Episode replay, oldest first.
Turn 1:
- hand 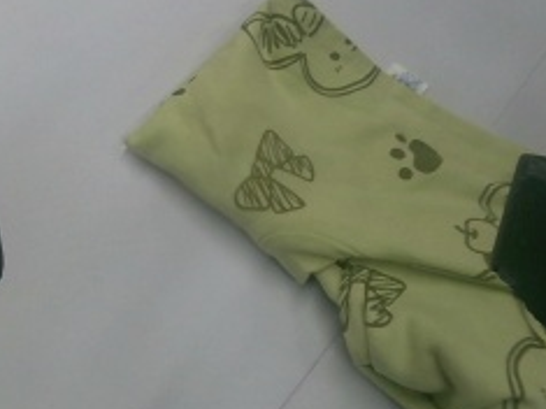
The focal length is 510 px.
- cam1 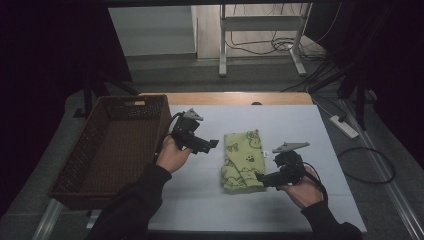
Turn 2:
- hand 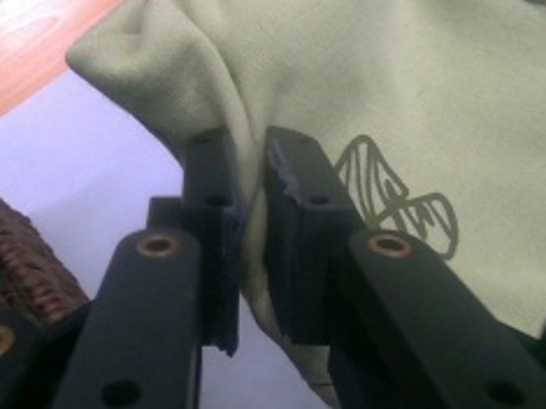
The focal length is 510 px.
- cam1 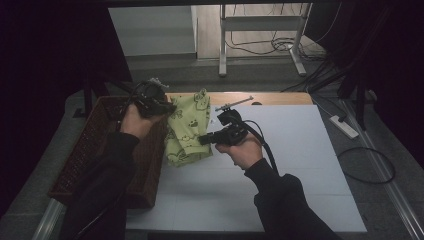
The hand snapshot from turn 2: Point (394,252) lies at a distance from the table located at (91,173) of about 0.25 meters.
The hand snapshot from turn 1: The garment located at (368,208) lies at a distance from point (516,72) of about 0.17 meters.
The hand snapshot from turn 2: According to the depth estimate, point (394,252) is 0.08 meters from the camera.
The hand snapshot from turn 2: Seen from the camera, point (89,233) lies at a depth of 0.28 meters.
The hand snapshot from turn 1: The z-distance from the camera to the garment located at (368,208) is 0.24 meters.
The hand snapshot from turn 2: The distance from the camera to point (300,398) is 0.26 meters.
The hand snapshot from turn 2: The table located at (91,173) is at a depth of 0.29 meters.
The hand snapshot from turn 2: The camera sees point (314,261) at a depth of 0.09 meters.
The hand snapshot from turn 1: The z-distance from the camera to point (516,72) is 0.34 meters.
